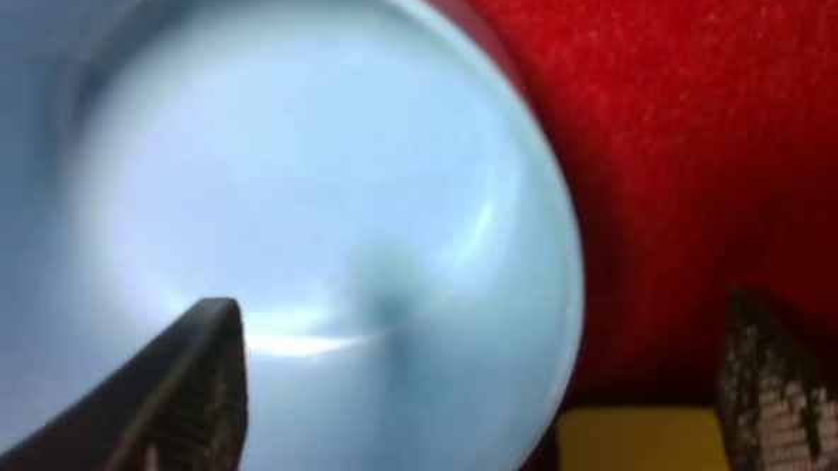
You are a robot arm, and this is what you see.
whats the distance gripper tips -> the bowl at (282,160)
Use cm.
6.9
